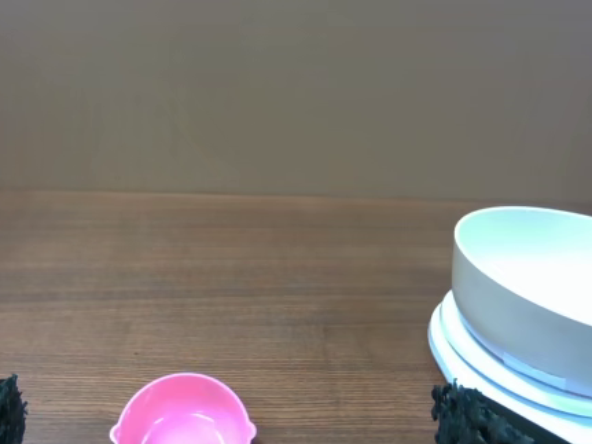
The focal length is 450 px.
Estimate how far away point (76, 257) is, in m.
0.47
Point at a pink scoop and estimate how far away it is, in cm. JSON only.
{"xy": [183, 432], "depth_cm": 27.7}
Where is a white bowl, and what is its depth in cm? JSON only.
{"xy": [565, 281], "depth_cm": 35.7}
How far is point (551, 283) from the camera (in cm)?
36.0
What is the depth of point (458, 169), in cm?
61.4
